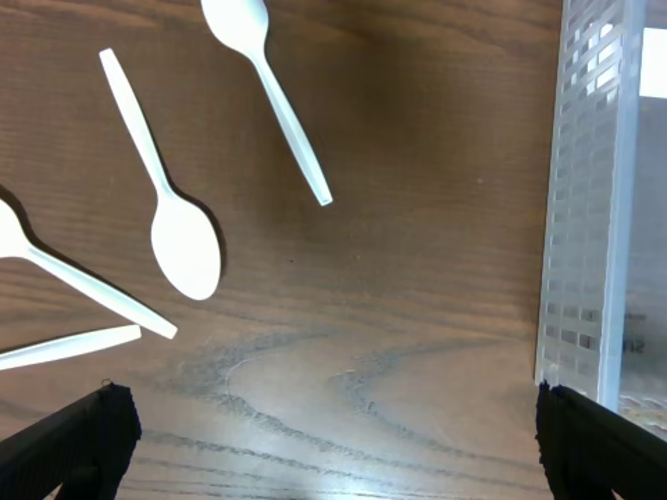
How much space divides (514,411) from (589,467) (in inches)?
8.93

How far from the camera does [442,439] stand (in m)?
0.281

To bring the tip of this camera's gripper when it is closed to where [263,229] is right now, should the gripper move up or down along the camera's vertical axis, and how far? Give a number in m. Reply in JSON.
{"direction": "up", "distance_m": 0.046}

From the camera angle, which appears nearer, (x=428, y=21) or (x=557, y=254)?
(x=557, y=254)

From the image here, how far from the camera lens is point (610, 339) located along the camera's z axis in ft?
0.658

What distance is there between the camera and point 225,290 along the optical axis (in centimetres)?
28.0

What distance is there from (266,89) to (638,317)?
0.910ft

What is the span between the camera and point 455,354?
0.283m

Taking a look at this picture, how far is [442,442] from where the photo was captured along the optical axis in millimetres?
281

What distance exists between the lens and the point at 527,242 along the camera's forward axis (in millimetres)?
287

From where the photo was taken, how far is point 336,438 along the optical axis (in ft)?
0.915

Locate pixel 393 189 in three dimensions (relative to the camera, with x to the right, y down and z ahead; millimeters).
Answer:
(38, -38, 286)

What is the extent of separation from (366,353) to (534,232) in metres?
0.132

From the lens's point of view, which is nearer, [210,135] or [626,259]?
[626,259]

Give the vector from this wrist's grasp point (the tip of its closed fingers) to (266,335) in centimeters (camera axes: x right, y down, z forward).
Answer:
(-4.1, 1.9, 18.5)

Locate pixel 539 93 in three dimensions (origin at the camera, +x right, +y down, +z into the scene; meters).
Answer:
(0.134, -0.102, 0.292)

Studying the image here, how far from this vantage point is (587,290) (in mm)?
222

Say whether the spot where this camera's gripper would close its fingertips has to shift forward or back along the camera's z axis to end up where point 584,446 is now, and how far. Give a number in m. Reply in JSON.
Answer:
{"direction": "back", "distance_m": 0.017}

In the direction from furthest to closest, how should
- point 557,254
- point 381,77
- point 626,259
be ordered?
point 381,77 > point 557,254 > point 626,259

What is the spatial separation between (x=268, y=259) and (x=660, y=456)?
0.774 feet

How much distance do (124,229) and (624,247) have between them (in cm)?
27.2

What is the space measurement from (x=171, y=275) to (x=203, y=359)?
55mm

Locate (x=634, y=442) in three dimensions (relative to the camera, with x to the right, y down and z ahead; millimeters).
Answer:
(45, 29, 67)

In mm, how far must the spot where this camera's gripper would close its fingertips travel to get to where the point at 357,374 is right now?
191

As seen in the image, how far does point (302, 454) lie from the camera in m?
0.278

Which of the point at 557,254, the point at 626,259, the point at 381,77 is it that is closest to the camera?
the point at 626,259
